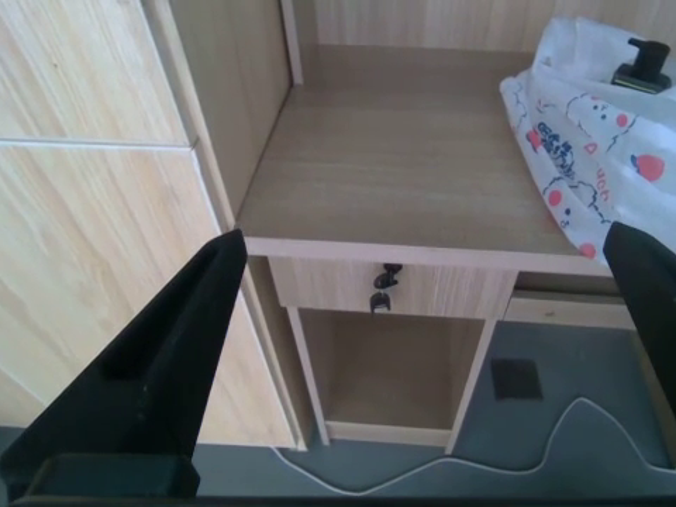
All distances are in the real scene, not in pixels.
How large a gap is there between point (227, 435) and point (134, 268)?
0.490 metres

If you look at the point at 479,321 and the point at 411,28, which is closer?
the point at 479,321

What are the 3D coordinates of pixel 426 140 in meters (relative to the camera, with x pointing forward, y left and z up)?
(0.586, -0.113, 0.142)

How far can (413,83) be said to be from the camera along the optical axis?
674 millimetres

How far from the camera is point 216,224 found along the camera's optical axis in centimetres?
48.1

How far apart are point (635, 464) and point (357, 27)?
3.344 feet

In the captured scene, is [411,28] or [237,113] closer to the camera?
[237,113]

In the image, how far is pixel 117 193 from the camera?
465mm

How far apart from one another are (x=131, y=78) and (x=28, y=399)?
74.6 centimetres

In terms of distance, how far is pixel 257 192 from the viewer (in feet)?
1.755

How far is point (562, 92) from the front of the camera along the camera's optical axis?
455 millimetres

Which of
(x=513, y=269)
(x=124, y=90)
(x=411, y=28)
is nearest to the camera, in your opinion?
(x=124, y=90)

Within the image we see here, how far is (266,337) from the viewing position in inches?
25.75

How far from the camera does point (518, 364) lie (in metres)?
1.076

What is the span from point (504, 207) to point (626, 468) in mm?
780

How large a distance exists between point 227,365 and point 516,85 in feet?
1.801

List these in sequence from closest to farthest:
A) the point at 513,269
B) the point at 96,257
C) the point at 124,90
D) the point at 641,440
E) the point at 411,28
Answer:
the point at 124,90, the point at 513,269, the point at 96,257, the point at 411,28, the point at 641,440

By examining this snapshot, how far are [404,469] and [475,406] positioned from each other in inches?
8.44

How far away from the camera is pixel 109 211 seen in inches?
19.16

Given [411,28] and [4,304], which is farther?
[411,28]

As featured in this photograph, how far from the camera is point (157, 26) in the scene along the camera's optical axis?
1.141ft

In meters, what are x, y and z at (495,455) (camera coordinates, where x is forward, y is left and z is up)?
(0.956, -0.338, -0.437)

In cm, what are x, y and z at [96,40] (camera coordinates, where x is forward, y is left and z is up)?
(35.6, 17.4, 15.5)
